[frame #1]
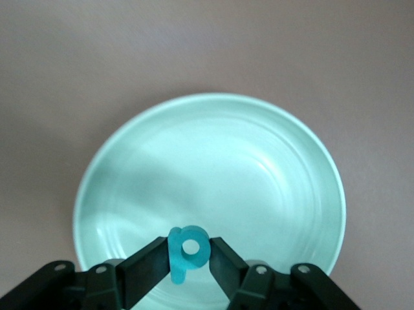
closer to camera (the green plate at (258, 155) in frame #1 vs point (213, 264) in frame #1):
point (213, 264) in frame #1
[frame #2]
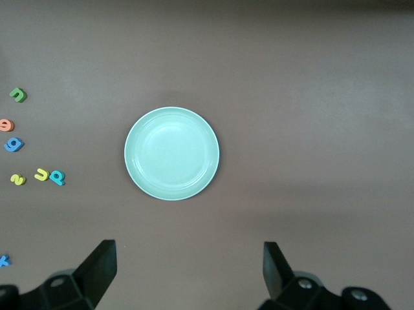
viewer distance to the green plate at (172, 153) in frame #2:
0.545m
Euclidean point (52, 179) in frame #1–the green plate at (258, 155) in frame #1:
0.161m
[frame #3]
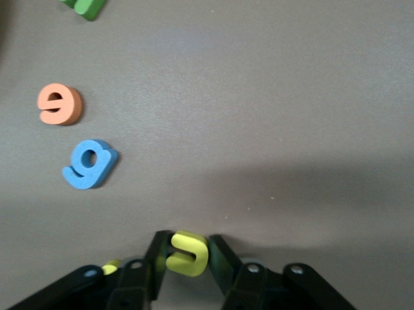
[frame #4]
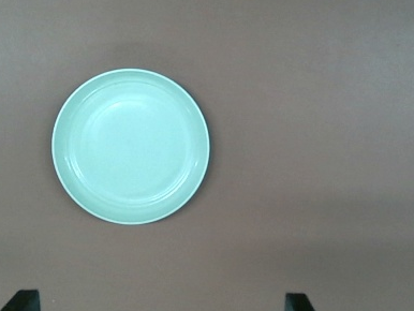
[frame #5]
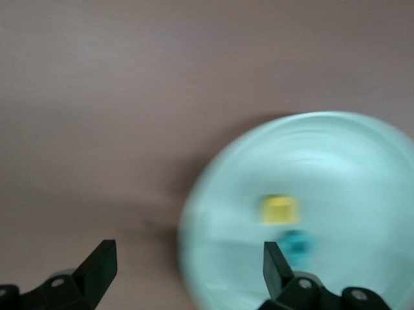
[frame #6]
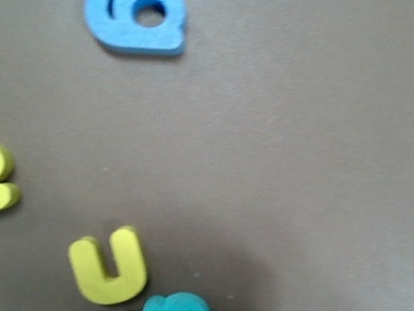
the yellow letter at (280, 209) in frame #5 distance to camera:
0.207m
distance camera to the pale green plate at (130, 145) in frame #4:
0.542m
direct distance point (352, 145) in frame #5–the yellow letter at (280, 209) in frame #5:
0.077m
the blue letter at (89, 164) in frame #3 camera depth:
0.162m
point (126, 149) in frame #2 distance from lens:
0.525m
